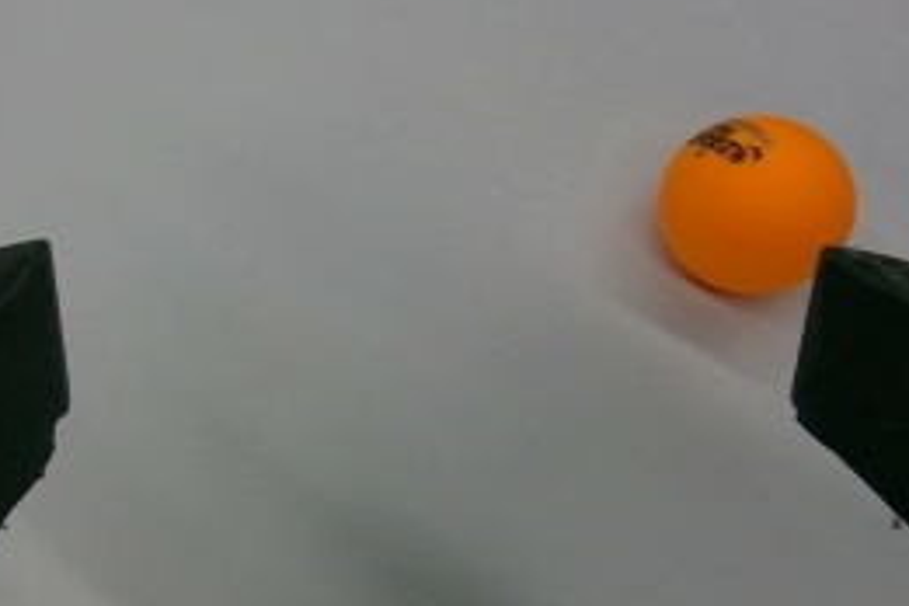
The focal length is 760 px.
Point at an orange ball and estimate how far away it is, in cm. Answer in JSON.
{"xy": [757, 196], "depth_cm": 15.3}
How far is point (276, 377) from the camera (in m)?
0.17
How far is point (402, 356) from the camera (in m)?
0.17
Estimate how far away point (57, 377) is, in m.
0.07
